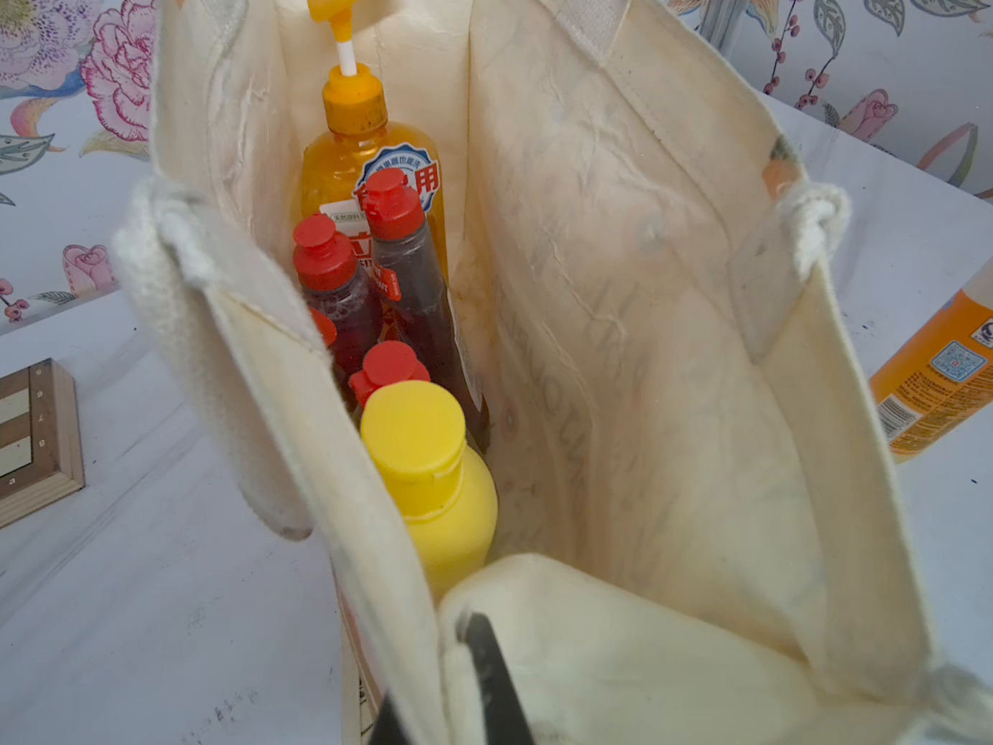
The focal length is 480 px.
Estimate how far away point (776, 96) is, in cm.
71.7
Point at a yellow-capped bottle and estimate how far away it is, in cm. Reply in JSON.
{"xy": [366, 144], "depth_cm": 27.5}
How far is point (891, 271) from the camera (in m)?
0.474
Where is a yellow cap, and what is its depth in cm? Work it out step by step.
Pixel: (413, 416)
Edges: (392, 385), (451, 502)
Size in the image = √((451 − 392)² + (502 − 385)²) = 131 px
True size ≈ 3.2 cm
Depth = focal length × true size ÷ size in the image = 480 × 3.2 ÷ 131 = 11.7 cm
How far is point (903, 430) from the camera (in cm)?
33.0
